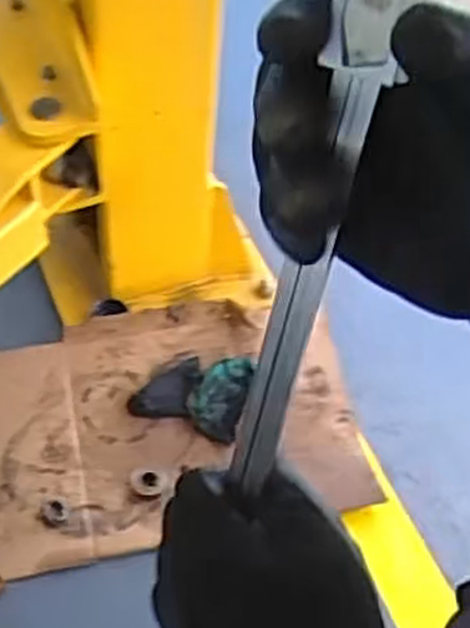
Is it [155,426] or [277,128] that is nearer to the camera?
[277,128]

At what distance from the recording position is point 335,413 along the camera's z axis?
5.133ft

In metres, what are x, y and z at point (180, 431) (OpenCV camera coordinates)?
(-0.096, 0.202, 1.520)

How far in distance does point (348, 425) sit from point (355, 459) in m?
0.06

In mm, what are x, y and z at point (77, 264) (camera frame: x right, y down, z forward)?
(-323, -101, 1801)

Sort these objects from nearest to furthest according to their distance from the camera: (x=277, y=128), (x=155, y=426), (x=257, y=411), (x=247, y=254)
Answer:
(x=277, y=128)
(x=257, y=411)
(x=155, y=426)
(x=247, y=254)

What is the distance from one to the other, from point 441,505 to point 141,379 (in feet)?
1.81

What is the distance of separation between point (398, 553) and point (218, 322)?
0.50 meters

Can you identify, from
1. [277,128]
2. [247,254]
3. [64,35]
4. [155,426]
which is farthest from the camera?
[247,254]

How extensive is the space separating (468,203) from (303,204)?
2.15 inches

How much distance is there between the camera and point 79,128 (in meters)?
1.22

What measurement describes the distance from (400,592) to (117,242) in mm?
738

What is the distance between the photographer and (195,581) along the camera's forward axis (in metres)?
0.39

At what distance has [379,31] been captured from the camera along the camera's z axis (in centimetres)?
30.6

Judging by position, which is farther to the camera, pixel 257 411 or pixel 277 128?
pixel 257 411

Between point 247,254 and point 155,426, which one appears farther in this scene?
point 247,254

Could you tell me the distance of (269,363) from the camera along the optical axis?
1.251ft

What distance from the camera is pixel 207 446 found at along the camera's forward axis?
1528 millimetres

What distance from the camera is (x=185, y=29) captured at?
3.960 ft

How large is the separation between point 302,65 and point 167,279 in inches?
53.89

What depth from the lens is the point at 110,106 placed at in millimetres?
1256

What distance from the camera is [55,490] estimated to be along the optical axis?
4.727 ft

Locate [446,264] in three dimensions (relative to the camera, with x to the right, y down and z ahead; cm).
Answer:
(7.4, -1.7, 32.6)
